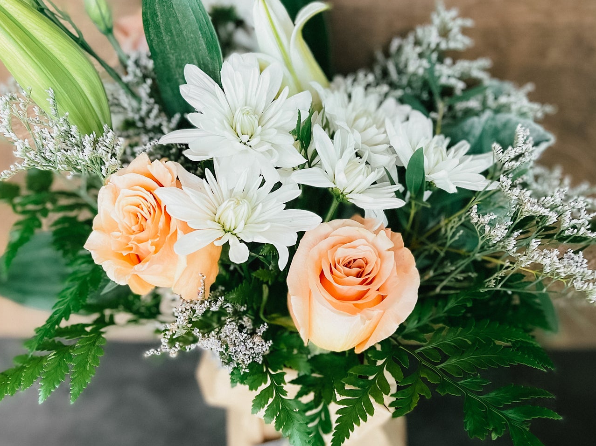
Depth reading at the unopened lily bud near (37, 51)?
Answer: 33.6 centimeters
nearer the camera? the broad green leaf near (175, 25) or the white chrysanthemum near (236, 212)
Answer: the white chrysanthemum
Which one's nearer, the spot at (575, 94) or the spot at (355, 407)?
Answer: the spot at (355, 407)
